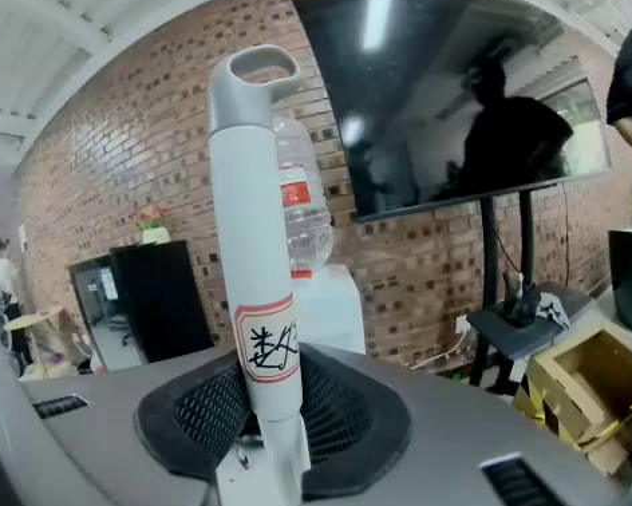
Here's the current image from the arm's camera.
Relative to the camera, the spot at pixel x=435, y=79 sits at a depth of 40 centimeters.
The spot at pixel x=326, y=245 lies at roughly 56 centimeters from the camera.
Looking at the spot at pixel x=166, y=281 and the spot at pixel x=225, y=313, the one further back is the spot at pixel x=225, y=313.
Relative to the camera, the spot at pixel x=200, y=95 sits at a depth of 74 centimeters.
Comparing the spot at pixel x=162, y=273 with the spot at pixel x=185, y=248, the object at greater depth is the spot at pixel x=185, y=248.
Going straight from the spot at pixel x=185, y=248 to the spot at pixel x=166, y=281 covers 21 centimeters.
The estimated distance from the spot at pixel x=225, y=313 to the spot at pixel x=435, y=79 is 123 centimeters.
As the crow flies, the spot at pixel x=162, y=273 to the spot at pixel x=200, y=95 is 89 centimeters.
